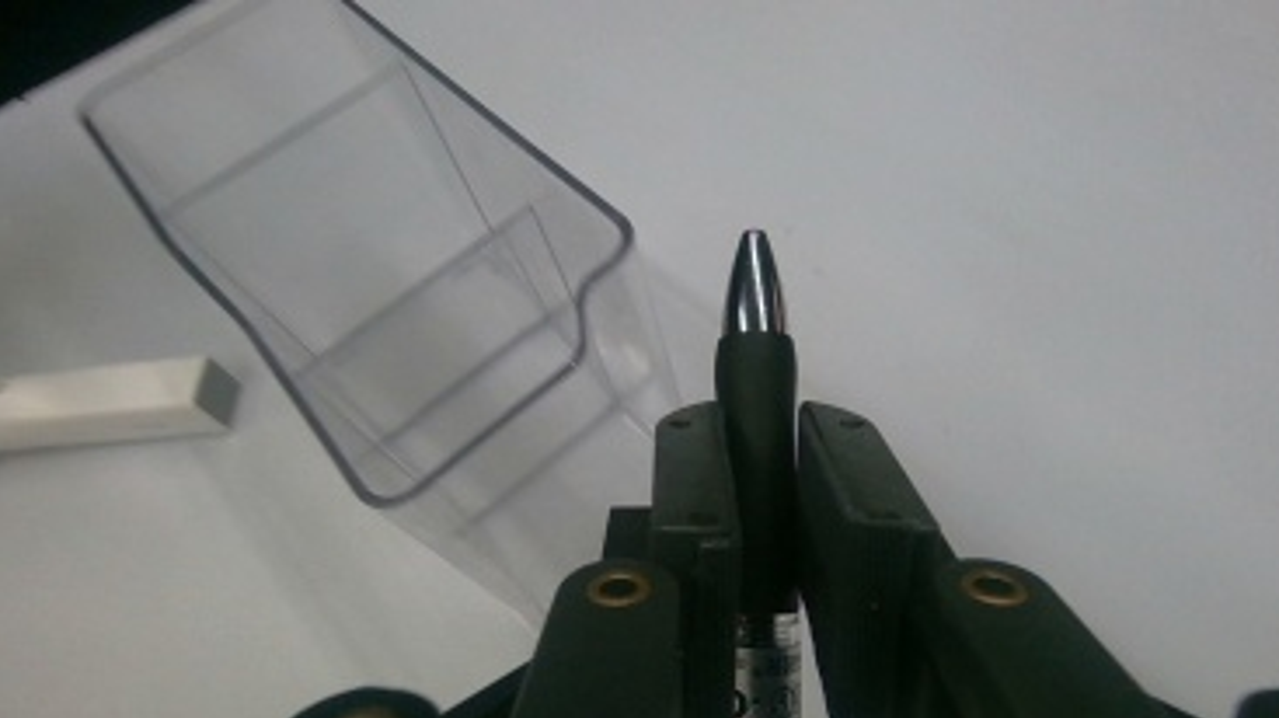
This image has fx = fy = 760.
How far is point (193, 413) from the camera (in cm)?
23.0
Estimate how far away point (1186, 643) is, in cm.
17.1
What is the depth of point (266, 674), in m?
0.200
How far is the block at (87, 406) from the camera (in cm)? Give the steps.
True size: about 2.3 cm
Opposite edges: (84, 370), (91, 443)
Apparent size = sqrt((91 - 84)^2 + (443 - 370)^2) = 73 px
Distance from the camera = focal length * true size / apparent size = 760 * 2.3 / 73 = 23.9 cm
